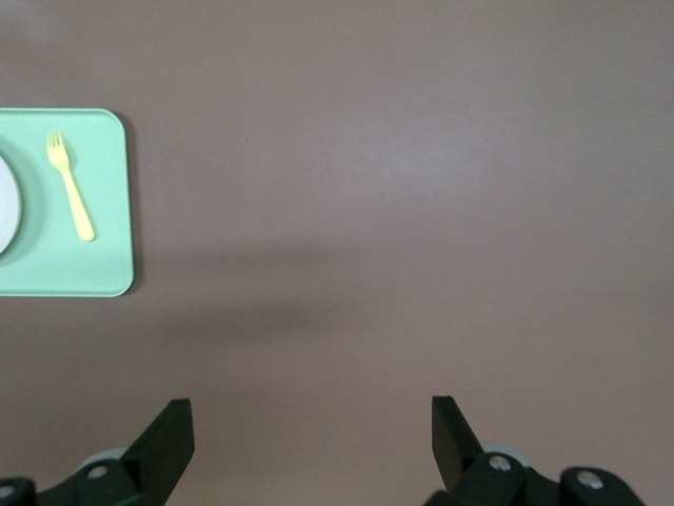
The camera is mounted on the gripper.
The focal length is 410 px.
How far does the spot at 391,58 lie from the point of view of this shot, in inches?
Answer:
about 21.7 in
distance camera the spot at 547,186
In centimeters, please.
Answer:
about 57.2 cm
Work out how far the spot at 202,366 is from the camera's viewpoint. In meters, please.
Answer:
about 0.613 m
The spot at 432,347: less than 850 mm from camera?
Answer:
yes
